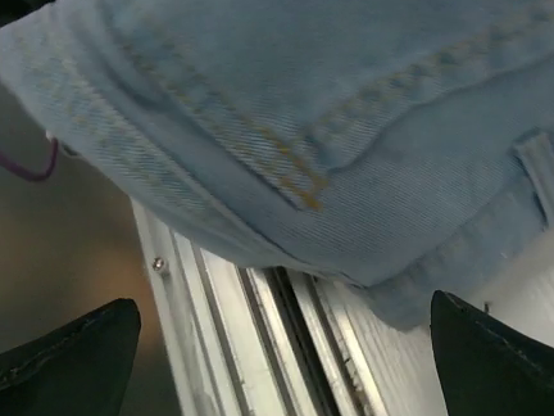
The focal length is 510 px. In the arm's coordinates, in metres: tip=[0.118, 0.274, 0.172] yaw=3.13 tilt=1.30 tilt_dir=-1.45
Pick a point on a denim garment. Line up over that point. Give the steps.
Denim garment: pixel (293, 90)
Spot straight below the gripper: (409, 372)
Error right in the image: about 0.016 m (measured in the arm's xy plane; from this camera angle, the point appears left of the landing spot)
Error up in the image: about 0.053 m
Image right, in the arm's axes = (cos(yaw), sin(yaw)) = (cos(3.13), sin(3.13)) = (-1.000, 0.012)
Image up, in the arm's axes = (-sin(yaw), cos(yaw)) = (-0.012, -1.000)
Move = error right * image right + error up * image up = 0.016 * (-1.000, 0.012) + 0.053 * (-0.012, -1.000) = (-0.017, -0.053) m
Goal = tip + move = (0.118, 0.274) + (-0.017, -0.053) = (0.101, 0.221) m
Distance to move = sqrt((-0.017)^2 + (-0.053)^2) = 0.056 m
Lined up before moving (within 0.02 m)? 0.056 >= 0.02, so no
